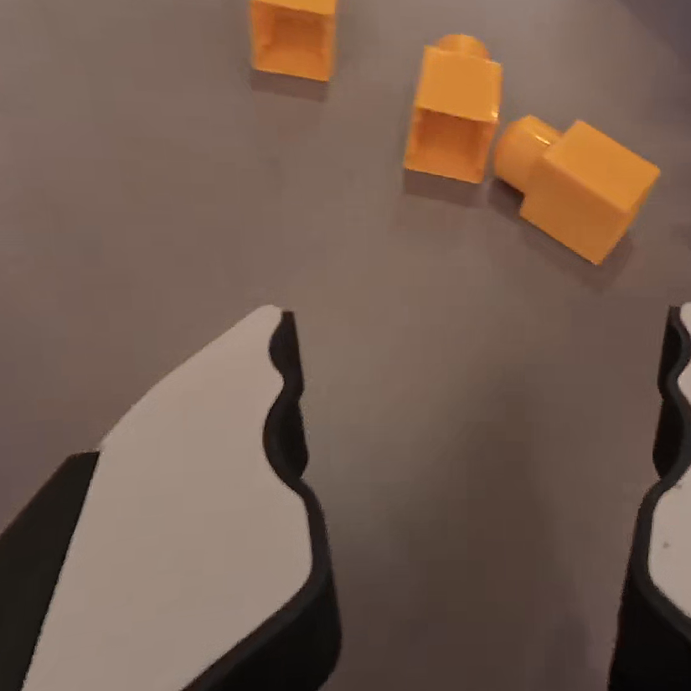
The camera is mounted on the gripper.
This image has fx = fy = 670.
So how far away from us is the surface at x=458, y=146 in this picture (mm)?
About 267 millimetres.
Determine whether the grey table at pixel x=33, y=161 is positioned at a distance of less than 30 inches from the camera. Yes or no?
Yes
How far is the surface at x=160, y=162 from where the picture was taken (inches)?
That's 10.5 inches.
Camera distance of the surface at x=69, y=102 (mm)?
Maybe 279 millimetres.
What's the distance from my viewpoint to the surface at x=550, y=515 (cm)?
It's 19.7 centimetres away.
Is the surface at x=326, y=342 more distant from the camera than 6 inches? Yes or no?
Yes
